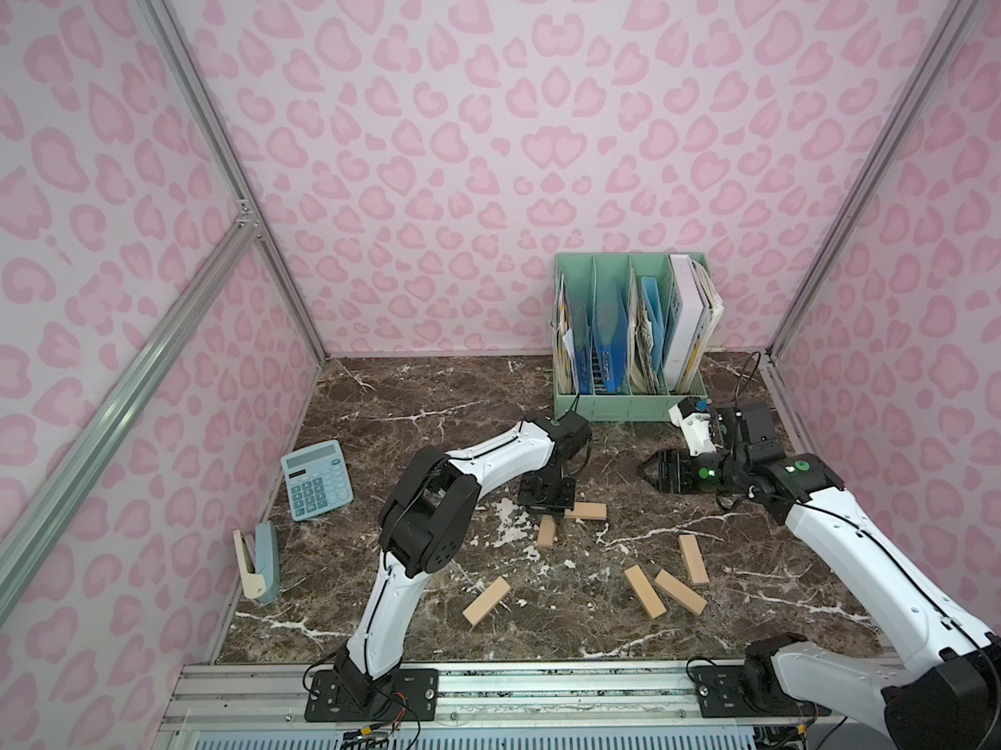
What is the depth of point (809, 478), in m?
0.547
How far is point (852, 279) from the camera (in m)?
0.994
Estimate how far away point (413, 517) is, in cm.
56.4
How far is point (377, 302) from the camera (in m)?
1.152
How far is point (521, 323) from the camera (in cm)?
120.7
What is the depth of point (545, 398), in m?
1.147
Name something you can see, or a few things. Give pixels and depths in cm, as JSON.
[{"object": "wooden block", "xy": [641, 583], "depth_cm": 85.3}, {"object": "wooden block slanted right", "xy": [669, 583], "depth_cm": 85.2}, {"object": "wooden block right upright", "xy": [694, 559], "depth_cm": 88.4}, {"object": "clear sleeve printed paper", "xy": [568, 269], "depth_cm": 106.6}, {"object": "teal desk calculator", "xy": [317, 480], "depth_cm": 98.2}, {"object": "wooden block", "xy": [496, 590], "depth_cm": 85.1}]
